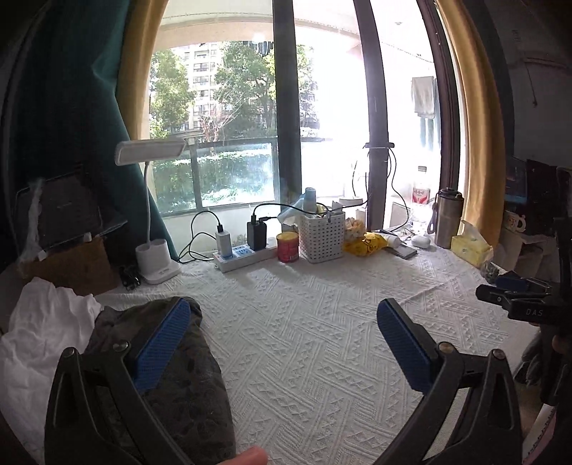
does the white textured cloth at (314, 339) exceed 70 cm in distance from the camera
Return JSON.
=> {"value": false}
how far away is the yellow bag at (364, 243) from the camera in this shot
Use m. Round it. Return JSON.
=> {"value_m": 0.54}
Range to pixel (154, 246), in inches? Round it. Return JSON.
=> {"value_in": 19}
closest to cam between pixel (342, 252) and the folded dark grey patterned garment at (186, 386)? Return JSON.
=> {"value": "folded dark grey patterned garment at (186, 386)"}
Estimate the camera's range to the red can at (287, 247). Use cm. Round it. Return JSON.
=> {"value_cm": 54}
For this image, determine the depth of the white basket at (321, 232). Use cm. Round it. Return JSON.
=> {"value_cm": 51}
